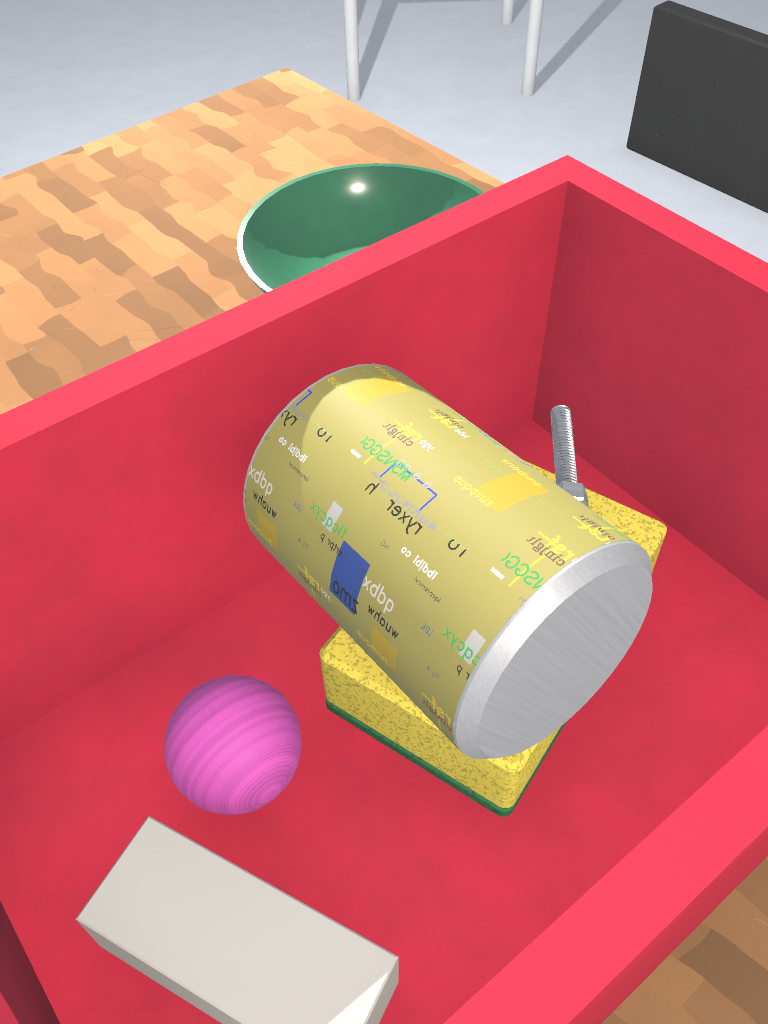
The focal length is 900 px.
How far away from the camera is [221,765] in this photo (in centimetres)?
26.5

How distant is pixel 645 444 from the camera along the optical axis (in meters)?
0.357

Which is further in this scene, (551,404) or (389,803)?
(551,404)

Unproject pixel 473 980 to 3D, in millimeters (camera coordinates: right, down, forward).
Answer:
(26, 135, 261)

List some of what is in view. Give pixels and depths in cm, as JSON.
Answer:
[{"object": "block", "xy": [233, 938], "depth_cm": 24.3}, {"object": "bolt", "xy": [565, 453], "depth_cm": 33.1}]

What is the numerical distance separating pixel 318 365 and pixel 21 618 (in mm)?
123

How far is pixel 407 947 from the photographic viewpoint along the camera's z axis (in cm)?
26.7

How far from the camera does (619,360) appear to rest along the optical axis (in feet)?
1.132

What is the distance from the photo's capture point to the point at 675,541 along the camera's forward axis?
364mm

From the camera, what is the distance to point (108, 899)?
9.85 inches

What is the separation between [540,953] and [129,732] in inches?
7.64

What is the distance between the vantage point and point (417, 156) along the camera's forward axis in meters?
0.570

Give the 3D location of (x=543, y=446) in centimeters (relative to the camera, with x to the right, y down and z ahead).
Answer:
(7.0, -2.9, 39.9)

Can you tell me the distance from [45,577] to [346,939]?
0.138m

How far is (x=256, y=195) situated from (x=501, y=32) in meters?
1.947

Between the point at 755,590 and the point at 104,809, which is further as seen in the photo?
the point at 755,590

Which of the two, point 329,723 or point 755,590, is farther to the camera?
point 755,590

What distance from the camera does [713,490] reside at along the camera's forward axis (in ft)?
1.110
